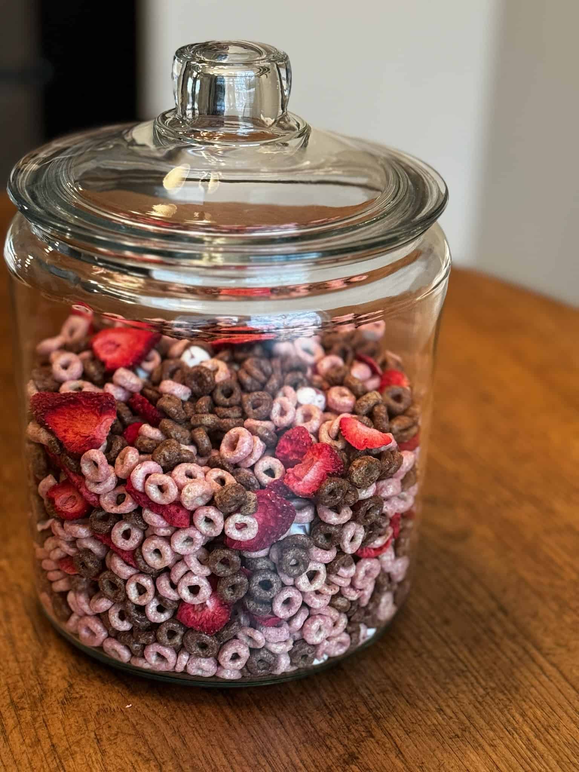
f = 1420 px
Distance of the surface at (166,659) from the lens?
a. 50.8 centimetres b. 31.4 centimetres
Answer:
a
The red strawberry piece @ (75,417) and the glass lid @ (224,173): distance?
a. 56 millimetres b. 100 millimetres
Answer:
b
